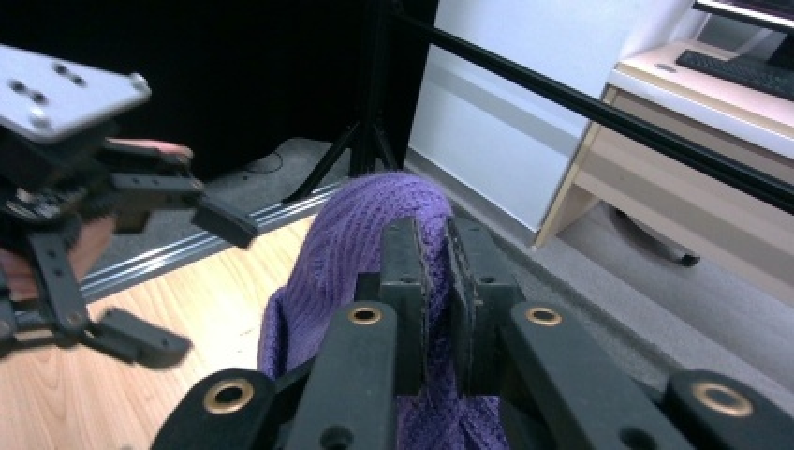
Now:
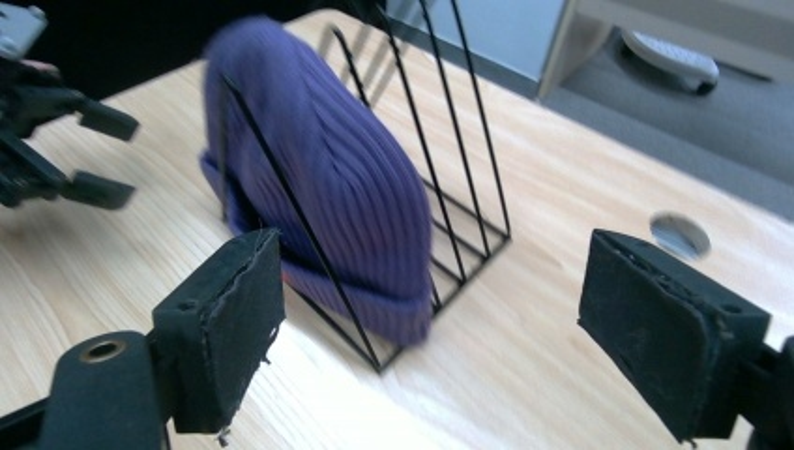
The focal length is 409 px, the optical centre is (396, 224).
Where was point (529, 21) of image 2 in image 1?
[532, 181]
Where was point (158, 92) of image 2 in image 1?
[199, 273]
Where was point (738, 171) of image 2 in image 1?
[716, 351]
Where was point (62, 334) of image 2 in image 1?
out of view
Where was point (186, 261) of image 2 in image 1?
out of view
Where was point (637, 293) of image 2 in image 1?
on the gripper
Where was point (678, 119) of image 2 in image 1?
[663, 286]
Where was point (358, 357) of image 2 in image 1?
out of view
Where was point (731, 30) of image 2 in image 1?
[705, 231]
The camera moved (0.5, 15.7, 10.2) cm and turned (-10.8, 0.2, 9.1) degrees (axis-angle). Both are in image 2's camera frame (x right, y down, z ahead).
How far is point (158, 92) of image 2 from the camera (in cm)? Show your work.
In image 1: (199, 273)
Lens distortion: small
With the camera's turn undone = (199, 273) rotated by (10.8, -0.2, -9.1) degrees = (204, 226)
Shift in y = 226 - 92 = 134 px
Pixels from centre = 226 - 224 = 2 px
Depth = (focal length * move down - pixels from centre * move ahead) / shift = (409 * 15.7 - 2 * 10.2) / 134 = (6421.3 - 20.4) / 134 = 6400.9 / 134 = 47.8 cm
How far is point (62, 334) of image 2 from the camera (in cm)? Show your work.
In image 1: out of view, so can't triangulate
Depth by eye ≈ 28.4 cm
